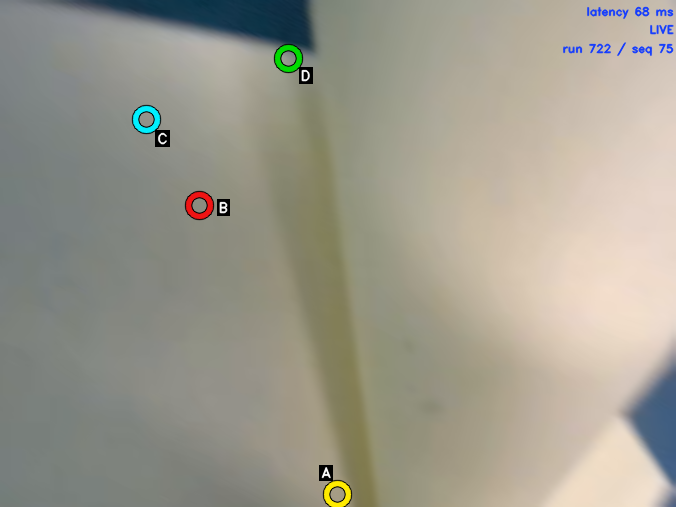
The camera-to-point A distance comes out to 3 in.
